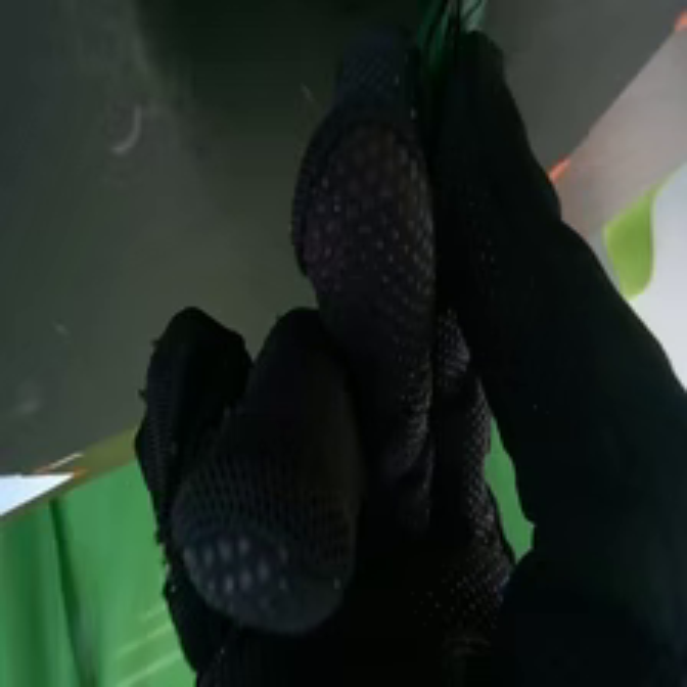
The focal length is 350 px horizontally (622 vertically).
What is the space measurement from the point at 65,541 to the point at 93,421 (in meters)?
1.234

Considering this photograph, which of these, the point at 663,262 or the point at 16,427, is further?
the point at 663,262

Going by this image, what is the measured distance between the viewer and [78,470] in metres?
0.349

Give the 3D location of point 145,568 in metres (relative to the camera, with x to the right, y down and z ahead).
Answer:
(-0.691, 0.440, 1.181)

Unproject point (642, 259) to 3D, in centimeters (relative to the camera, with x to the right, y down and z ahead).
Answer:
(193.6, -30.4, 224.8)

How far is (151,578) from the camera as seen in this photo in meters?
1.180

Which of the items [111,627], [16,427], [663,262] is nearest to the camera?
[16,427]

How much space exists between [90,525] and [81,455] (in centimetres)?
111.7

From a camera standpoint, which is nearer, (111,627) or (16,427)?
(16,427)

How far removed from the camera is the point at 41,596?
114.0 cm

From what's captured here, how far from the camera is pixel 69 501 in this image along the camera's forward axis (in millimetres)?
1188

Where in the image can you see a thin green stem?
(446, 23)

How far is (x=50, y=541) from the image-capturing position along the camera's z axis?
3.813ft

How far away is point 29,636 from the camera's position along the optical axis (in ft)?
3.674

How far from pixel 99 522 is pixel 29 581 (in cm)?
22.4

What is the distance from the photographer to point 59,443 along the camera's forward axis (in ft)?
0.871

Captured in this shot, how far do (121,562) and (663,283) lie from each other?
3079mm

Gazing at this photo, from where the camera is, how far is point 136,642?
1159 millimetres
